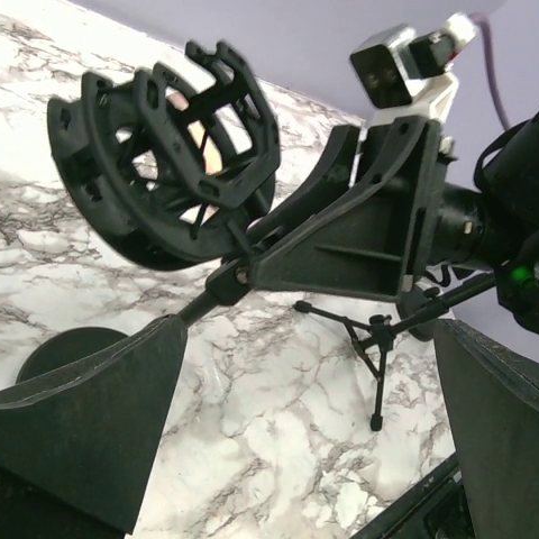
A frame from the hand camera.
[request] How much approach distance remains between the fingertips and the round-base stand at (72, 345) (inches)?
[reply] Around 4.1 in.
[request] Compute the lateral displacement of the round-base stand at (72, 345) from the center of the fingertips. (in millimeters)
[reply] Left 206 mm.
